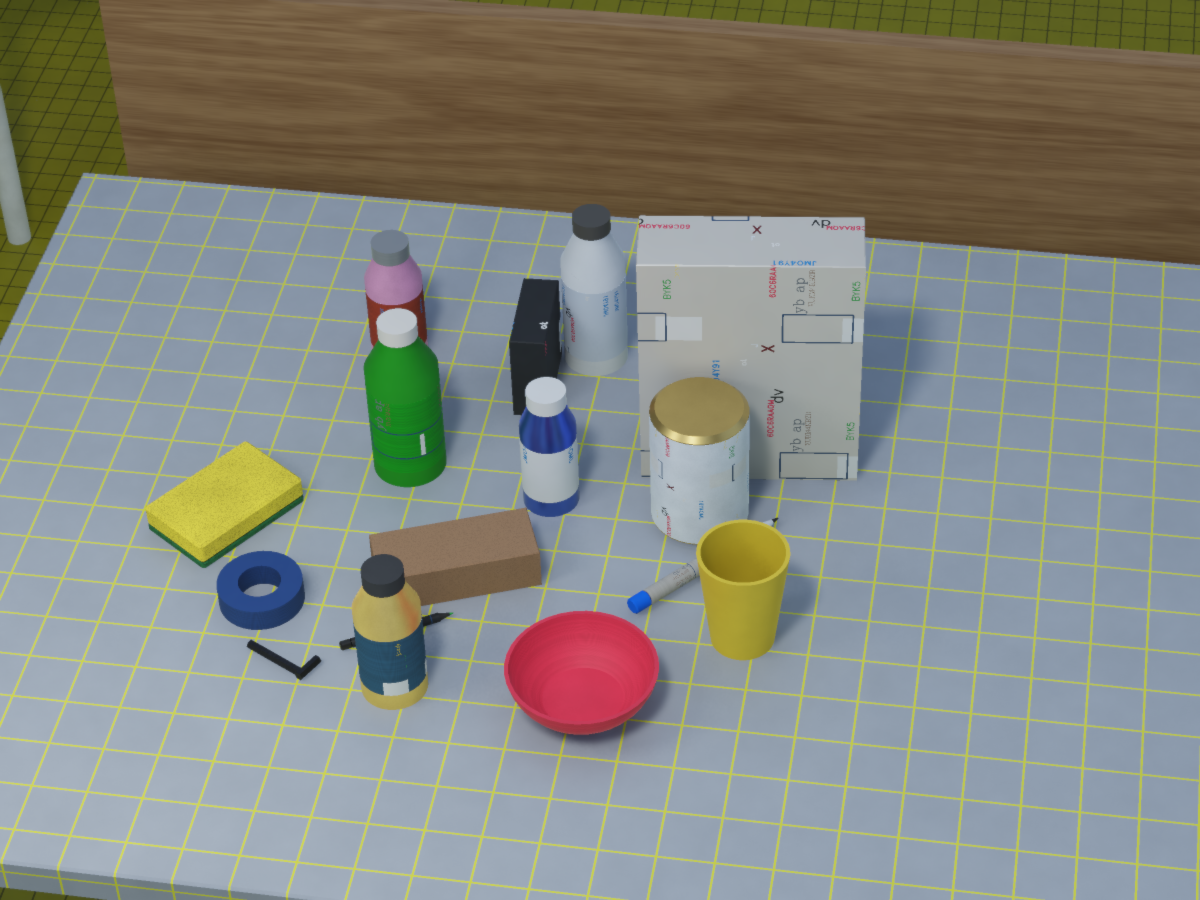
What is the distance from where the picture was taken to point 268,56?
2617 millimetres

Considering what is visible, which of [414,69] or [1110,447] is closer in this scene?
[1110,447]

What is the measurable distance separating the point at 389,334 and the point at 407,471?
127mm

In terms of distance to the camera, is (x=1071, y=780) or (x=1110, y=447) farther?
(x=1110, y=447)

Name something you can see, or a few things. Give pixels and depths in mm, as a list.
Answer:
- bottle (548, 450): 2190 mm
- box (535, 337): 2274 mm

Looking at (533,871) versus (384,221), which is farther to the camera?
(384,221)

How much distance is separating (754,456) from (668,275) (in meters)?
0.188

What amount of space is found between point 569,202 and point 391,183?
0.543 ft

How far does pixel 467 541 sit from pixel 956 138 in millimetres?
652

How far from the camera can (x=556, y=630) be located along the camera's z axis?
2.112 m

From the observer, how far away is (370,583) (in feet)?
6.643

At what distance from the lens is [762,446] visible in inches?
88.09

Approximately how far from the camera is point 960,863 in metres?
1.979

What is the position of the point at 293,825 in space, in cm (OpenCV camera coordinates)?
(-21.1, 25.8, 201.9)

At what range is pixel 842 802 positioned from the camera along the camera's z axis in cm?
202.1

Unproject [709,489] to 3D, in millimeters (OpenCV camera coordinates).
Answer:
(81, 29, 2167)

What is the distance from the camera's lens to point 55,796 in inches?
80.49

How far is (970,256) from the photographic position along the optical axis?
245.4 cm
